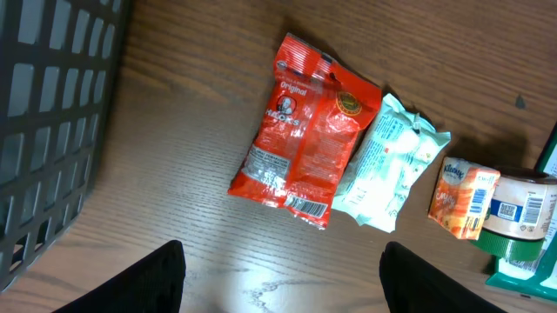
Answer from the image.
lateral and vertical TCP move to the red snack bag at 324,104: Right: 0.041 metres / up: 0.001 metres
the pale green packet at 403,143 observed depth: 0.282 metres
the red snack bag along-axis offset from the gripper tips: 0.183 metres
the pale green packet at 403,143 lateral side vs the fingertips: Right
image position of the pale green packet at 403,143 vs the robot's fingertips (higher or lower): Higher
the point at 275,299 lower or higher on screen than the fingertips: Lower
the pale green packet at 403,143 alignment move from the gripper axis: Right: 0.124 metres / down: 0.041 metres
